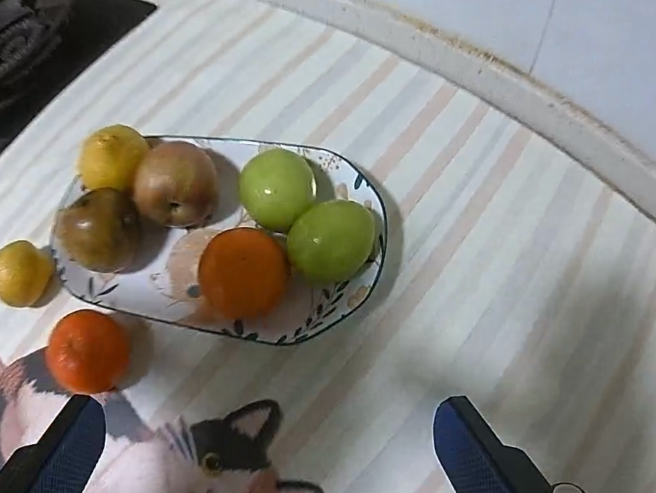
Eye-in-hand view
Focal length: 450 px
If a reach ended at the yellow fruit at (110,151) instead of the orange at (244,273), which way must the arm go to fix it, left or right? Right
Is a small rightward camera yaw a good way to centre the yellow fruit at (110,151)? No
If a printer prints this photo starting from its top edge, which of the orange at (244,273) or the yellow fruit at (110,151) gets printed first? The yellow fruit
If you stood opposite the camera facing the lens, which side is the plate at (159,290) on, left or right? Right
